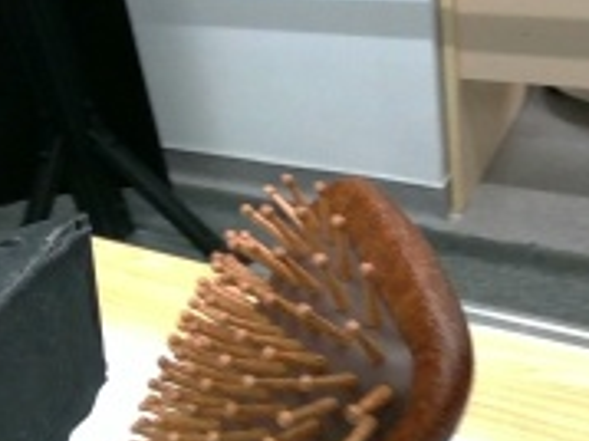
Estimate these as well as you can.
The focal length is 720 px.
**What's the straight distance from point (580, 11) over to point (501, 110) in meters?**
0.5

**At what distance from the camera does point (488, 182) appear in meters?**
1.7

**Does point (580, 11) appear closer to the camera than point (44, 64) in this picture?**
Yes

